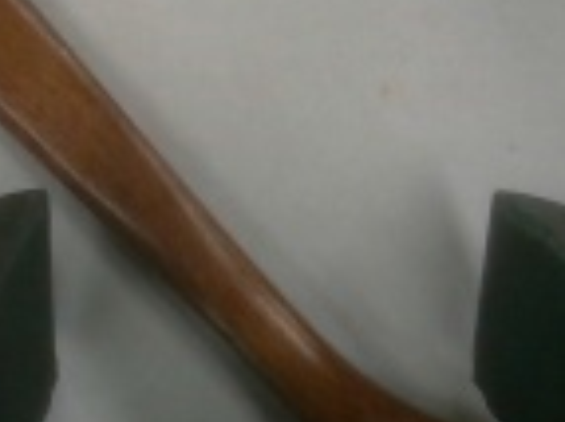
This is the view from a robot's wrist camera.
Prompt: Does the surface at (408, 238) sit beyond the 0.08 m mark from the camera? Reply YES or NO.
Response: YES.

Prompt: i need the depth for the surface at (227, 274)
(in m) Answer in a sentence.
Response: From the look of it, the surface at (227, 274) is 0.107 m from the camera.

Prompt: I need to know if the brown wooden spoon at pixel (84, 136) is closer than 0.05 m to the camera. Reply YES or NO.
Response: NO.

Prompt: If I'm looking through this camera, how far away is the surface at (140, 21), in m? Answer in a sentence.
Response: Seen from the camera, the surface at (140, 21) lies at a depth of 0.111 m.

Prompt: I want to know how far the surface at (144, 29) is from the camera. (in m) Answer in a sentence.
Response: Looking through the camera, the surface at (144, 29) is about 0.111 m away.

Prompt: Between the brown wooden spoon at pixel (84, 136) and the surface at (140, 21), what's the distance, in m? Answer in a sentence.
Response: The distance separating the brown wooden spoon at pixel (84, 136) and the surface at (140, 21) is roughly 0.018 m.

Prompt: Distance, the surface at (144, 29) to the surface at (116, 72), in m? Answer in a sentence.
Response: The straight-line distance between the surface at (144, 29) and the surface at (116, 72) is 0.007 m.

